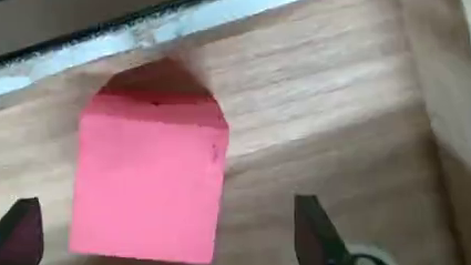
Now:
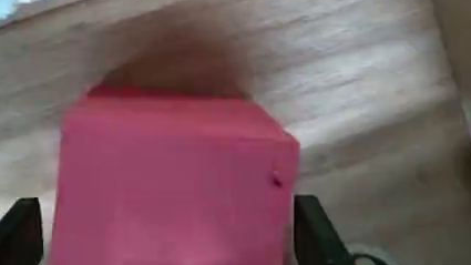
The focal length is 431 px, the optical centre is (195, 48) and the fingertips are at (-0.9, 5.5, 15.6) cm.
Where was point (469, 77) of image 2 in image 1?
[430, 88]
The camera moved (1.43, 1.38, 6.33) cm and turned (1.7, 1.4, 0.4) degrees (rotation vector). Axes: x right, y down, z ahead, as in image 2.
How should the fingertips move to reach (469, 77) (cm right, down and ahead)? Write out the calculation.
In image 1: (430, 88)
Lens distortion: small
With the camera's turn undone = (430, 88) rotated by (-1.7, -1.4, -0.4) degrees = (418, 99)
Parallax in x = 418 - 469 = -51 px
Pixels from centre = 418 - 195 = 223 px
Depth = (focal length · move right - pixels from centre · move ahead) / parallax = (431 · 1.43 - 223 · 6.33) / (-51) = (616.33 - 1411.59) / (-51) = -795.26 / (-51) = 15.6 cm
Right of the camera = (x - centre x) · depth / focal length = (469 - 195) · 15.6 / 431 = 9.9 cm
Down from the camera = (y - centre y) · depth / focal length = (77 - 48) · 15.6 / 431 = 1.0 cm
Offset = (right, down, depth) - fingertips = (9.9, 1.0, 15.6) - (-0.9, 5.5, 15.6) = (10.8, -4.5, 0.0) cm
Between the fingers? no
